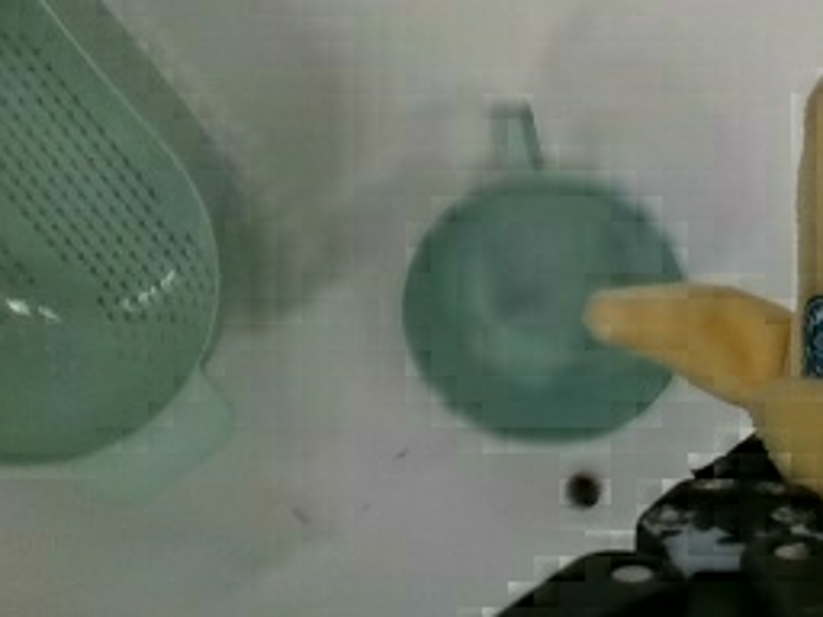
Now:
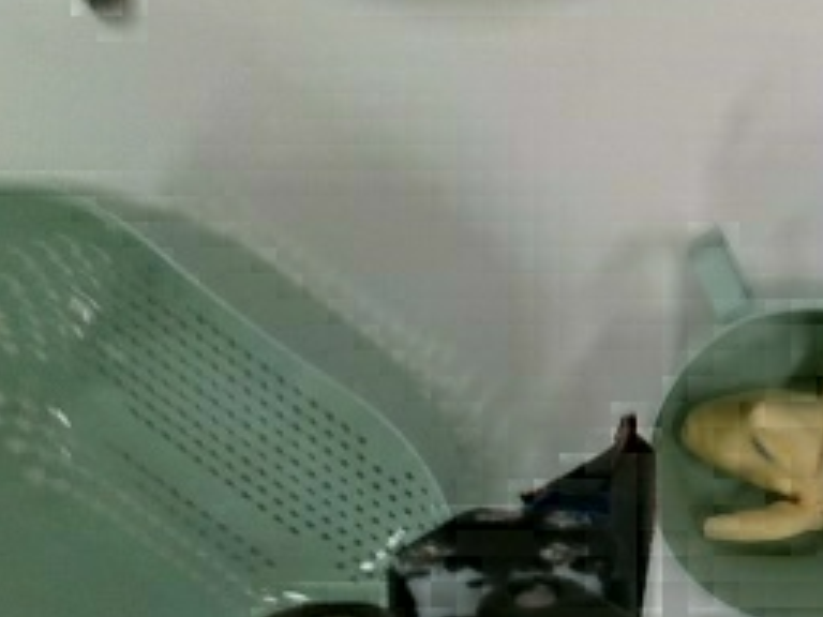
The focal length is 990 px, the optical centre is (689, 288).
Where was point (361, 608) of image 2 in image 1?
on the gripper
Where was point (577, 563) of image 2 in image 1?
on the gripper
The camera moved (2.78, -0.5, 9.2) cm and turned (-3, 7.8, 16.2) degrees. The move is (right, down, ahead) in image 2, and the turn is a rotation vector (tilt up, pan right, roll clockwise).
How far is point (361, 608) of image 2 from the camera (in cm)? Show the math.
In image 1: it moves with the camera, so can't triangulate
Estimated depth ≈ 9.7 cm
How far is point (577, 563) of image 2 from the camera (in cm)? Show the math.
In image 1: it moves with the camera, so can't triangulate
Estimated depth ≈ 11.1 cm
